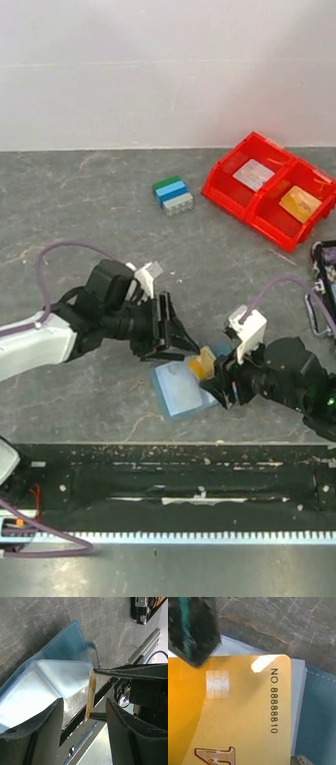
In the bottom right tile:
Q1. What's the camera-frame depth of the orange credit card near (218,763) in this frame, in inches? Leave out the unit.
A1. 5.6

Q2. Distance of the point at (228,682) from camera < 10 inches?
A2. Yes

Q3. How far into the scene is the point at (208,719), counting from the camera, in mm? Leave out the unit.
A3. 141

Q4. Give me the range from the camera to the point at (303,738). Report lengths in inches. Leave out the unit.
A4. 7.8

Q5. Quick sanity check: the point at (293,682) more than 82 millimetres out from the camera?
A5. Yes

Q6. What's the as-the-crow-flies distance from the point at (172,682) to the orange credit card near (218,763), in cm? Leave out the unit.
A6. 3.5

